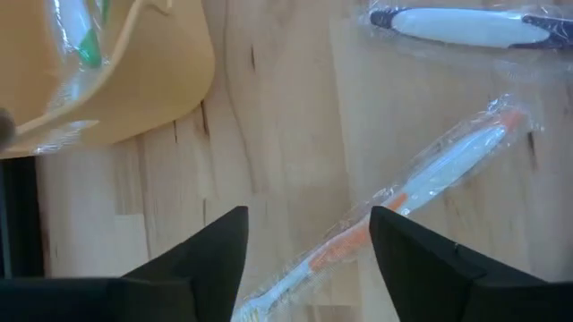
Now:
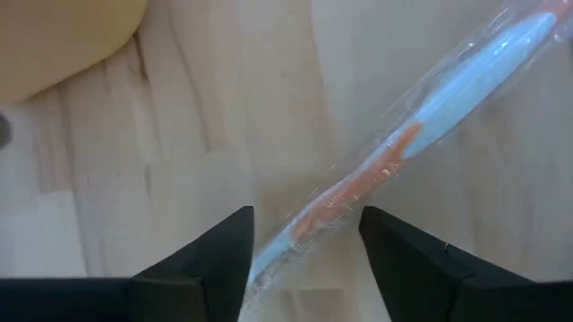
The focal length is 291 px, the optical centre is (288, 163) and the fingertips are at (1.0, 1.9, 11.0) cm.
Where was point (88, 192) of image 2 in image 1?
[156, 216]
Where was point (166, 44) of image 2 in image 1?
[226, 110]
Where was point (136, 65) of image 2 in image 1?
[200, 123]
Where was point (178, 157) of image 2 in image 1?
[231, 194]
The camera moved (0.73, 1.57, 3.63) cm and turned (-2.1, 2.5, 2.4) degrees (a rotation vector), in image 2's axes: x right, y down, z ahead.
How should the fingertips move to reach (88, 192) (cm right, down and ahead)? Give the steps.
Match in image 1: (156, 216)
Lens distortion: small
Without the rotation = (156, 216) rotated by (2.1, -2.5, -2.4) degrees = (143, 212)
Disparity in x = 143 - 88 = 55 px
Pixels from centre = 143 - 288 = -145 px
Depth = (focal length * move right - pixels from centre * move ahead) / disparity = (291 * 0.73 - (-145) * 3.63) / 55 = (212.43 - (-526.35)) / 55 = 738.78 / 55 = 13.4 cm
Right of the camera = (x - centre x) * depth / focal length = (88 - 288) * 13.4 / 291 = -9.2 cm
Down from the camera = (y - centre y) * depth / focal length = (192 - 163) * 13.4 / 291 = 1.3 cm
Offset = (right, down, depth) - fingertips = (-9.2, 1.3, 13.4) - (1.0, 1.9, 11.0) = (-10.2, -0.6, 2.4) cm
Between the fingers? no
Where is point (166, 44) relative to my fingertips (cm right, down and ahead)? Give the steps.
Match in image 1: (226, 110)
Lens distortion: small
Without the rotation = (226, 110) rotated by (2.1, -2.5, -2.4) degrees = (210, 101)
Disparity in y = 101 - 44 = 57 px
Pixels from centre = 101 - 163 = -62 px
Depth = (focal length * move down - pixels from centre * move ahead) / disparity = (291 * 1.57 - (-62) * 3.63) / 57 = (456.87 - (-225.06)) / 57 = 681.93 / 57 = 12.0 cm
Right of the camera = (x - centre x) * depth / focal length = (166 - 288) * 12.0 / 291 = -5.0 cm
Down from the camera = (y - centre y) * depth / focal length = (44 - 163) * 12.0 / 291 = -4.9 cm
Offset = (right, down, depth) - fingertips = (-5.0, -4.9, 12.0) - (1.0, 1.9, 11.0) = (-6.0, -6.8, 1.0) cm
Between the fingers? no
